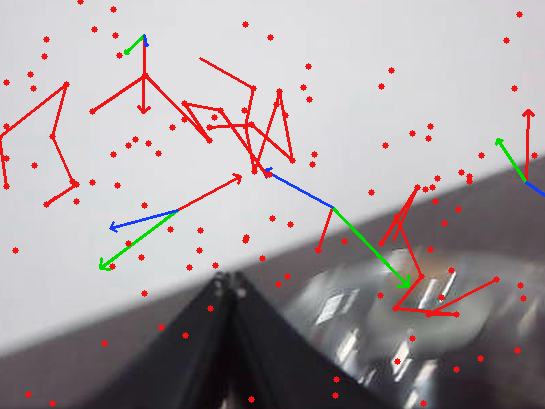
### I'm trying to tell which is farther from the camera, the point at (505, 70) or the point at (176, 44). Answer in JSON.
{"result": "point at (505, 70)"}

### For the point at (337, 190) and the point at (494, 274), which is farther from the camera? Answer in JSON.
{"result": "point at (337, 190)"}

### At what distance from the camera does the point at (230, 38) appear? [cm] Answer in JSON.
{"result_cm": 79.9}

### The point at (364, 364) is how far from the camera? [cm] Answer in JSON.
{"result_cm": 48.0}

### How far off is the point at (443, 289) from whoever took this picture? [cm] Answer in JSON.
{"result_cm": 37.7}

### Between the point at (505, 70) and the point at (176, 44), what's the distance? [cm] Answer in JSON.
{"result_cm": 51.9}

